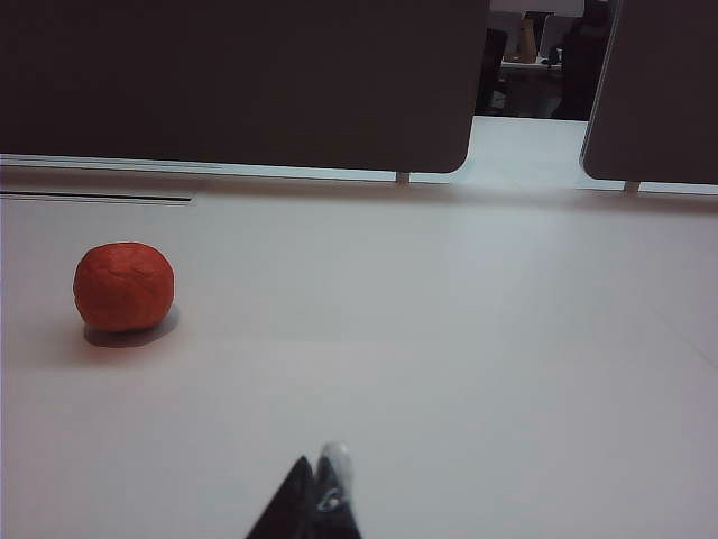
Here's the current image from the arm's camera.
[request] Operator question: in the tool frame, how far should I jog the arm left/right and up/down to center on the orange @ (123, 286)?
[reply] 17.9 cm left / 13.3 cm down
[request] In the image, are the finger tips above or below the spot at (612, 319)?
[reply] below
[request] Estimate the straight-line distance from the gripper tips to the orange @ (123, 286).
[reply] 33.9 cm
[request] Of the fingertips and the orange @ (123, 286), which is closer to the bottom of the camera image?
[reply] the fingertips
